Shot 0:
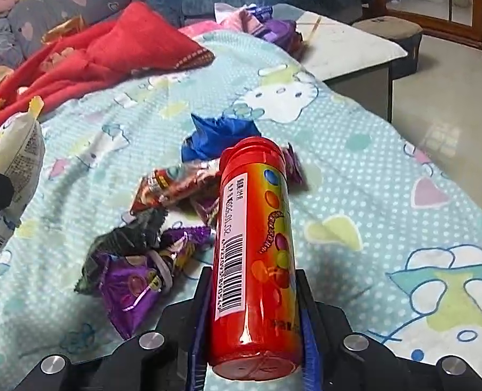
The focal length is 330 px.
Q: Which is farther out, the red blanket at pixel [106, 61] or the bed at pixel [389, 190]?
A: red blanket
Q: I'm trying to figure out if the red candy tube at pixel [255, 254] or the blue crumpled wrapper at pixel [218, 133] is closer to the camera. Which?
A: red candy tube
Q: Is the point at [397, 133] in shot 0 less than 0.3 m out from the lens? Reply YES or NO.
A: YES.
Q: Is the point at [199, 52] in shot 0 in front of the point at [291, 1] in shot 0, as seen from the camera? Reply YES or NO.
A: YES.
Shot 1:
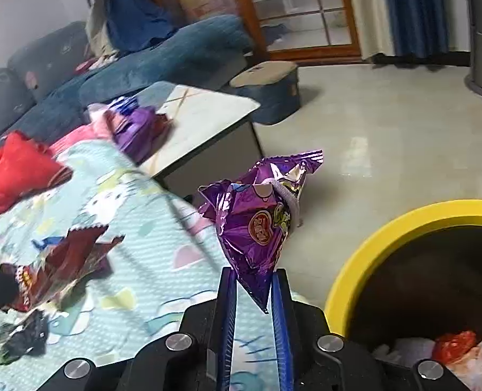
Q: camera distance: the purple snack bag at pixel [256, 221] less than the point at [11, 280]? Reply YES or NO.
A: YES.
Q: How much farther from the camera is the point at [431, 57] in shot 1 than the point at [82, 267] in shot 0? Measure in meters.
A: 1.375
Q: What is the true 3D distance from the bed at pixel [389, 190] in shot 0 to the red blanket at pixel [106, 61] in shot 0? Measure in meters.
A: 0.453
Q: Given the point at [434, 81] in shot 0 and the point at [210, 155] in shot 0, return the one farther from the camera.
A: point at [434, 81] in shot 0
